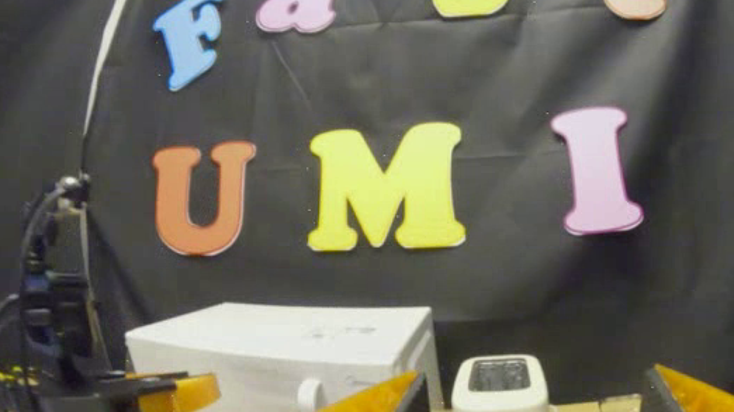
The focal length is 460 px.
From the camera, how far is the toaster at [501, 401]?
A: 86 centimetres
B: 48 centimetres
B: 48 centimetres
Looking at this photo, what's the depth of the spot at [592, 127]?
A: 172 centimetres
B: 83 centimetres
B: 83 centimetres
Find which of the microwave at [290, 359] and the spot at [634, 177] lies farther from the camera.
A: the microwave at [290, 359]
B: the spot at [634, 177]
B: the spot at [634, 177]
